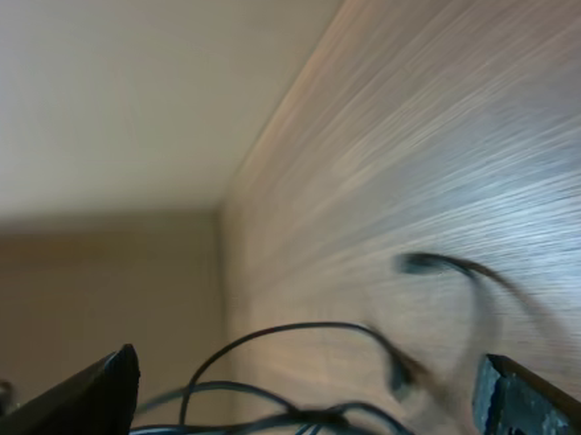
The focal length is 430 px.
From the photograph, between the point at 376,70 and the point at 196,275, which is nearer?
the point at 376,70

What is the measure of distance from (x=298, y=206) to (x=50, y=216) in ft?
2.429

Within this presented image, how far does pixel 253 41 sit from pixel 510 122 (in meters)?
0.319

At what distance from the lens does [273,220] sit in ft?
2.182

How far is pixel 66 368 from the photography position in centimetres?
97.7

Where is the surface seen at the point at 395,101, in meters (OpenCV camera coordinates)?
(0.084, -0.093, 0.338)

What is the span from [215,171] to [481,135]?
67.4 centimetres

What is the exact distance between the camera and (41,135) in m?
0.633

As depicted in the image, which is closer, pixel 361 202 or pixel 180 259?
pixel 361 202

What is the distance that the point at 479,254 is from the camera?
26.1cm

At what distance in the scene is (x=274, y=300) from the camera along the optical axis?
68.0cm

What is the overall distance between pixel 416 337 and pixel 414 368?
25 millimetres

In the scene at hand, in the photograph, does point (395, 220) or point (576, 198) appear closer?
point (576, 198)

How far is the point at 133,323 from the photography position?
3.397 ft

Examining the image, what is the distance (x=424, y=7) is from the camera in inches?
11.75

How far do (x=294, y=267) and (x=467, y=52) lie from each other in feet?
1.247

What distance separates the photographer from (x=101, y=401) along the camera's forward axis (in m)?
0.079

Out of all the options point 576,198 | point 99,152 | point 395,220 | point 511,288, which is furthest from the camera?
point 99,152

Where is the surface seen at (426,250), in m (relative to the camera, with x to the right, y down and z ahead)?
(0.101, 0.024, 0.311)

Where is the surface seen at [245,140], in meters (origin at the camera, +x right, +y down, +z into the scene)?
(-0.076, -0.131, 0.738)

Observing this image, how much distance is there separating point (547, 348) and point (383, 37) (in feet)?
0.857

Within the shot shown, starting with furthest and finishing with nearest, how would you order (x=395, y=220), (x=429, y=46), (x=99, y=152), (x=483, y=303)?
(x=99, y=152) → (x=395, y=220) → (x=429, y=46) → (x=483, y=303)

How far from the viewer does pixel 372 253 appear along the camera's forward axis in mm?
385
